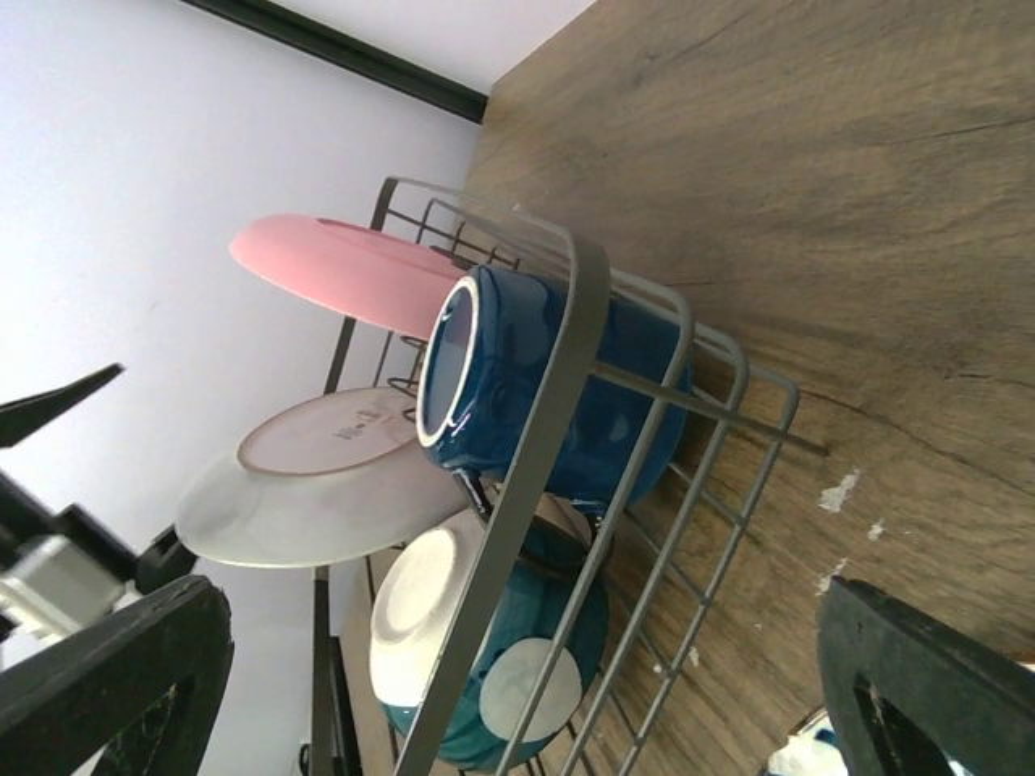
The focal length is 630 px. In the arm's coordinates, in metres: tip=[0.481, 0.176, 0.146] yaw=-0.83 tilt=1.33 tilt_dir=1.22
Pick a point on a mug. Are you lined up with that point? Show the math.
Mug: at (497, 327)
Where the gripper would land if it went straight down: (1026, 688)
Offset right in the image ≈ -0.070 m
Offset up in the image ≈ 0.119 m
Image right, in the arm's axes = (cos(yaw), sin(yaw)) = (cos(-0.83), sin(-0.83)) = (0.675, -0.738)
Image up, in the arm's axes = (-sin(yaw), cos(yaw)) = (0.738, 0.675)
Move = offset right · image right + offset up · image up = -0.070 · (0.675, -0.738) + 0.119 · (0.738, 0.675) = (0.041, 0.132) m
New position = tip + move = (0.481, 0.176) + (0.041, 0.132) = (0.522, 0.308) m
Distance to move = √(0.041² + 0.132²) = 0.138 m
Lined up (within 0.02 m)? 0.138 ≥ 0.02, so no
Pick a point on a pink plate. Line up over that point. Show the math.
Pink plate: at (385, 282)
Where the gripper would land if it went straight down: (1026, 688)
Offset right in the image ≈ -0.145 m
Offset up in the image ≈ 0.192 m
Image right, in the arm's axes = (cos(yaw), sin(yaw)) = (cos(-0.83), sin(-0.83)) = (0.675, -0.738)
Image up, in the arm's axes = (-sin(yaw), cos(yaw)) = (0.738, 0.675)
Move = offset right · image right + offset up · image up = -0.145 · (0.675, -0.738) + 0.192 · (0.738, 0.675) = (0.044, 0.237) m
New position = tip + move = (0.481, 0.176) + (0.044, 0.237) = (0.525, 0.413) m
Distance to move = √(0.044² + 0.237²) = 0.241 m
Already lined up (within 0.02 m)? 0.241 ≥ 0.02, so no
